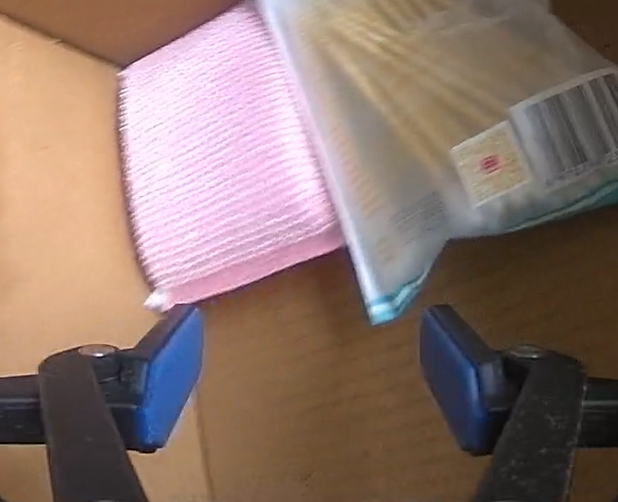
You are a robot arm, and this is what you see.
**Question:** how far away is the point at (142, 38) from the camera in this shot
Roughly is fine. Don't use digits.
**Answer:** Twenty-five centimetres

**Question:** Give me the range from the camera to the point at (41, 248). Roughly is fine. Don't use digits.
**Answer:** Twenty-one centimetres

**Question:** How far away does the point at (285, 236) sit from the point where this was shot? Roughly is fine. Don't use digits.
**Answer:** Twenty centimetres

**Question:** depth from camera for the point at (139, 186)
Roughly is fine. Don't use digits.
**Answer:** Twenty-four centimetres

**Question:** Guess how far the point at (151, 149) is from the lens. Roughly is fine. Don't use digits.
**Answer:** Twenty-four centimetres

